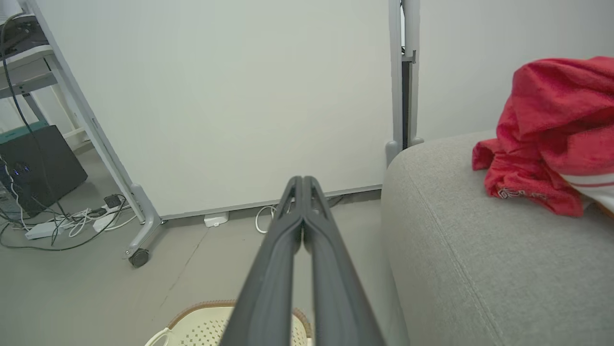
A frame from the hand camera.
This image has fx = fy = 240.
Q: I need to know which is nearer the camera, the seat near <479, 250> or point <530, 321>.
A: Of the seat near <479, 250> and point <530, 321>, the shallower in depth is point <530, 321>.
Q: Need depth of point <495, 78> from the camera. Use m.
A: Seen from the camera, point <495, 78> lies at a depth of 0.651 m.
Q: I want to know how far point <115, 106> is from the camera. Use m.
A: The range from the camera to point <115, 106> is 0.752 m.
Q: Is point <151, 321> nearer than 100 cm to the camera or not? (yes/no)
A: Yes.
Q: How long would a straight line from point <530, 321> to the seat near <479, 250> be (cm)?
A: A straight line from point <530, 321> to the seat near <479, 250> would be 7.6 cm long.
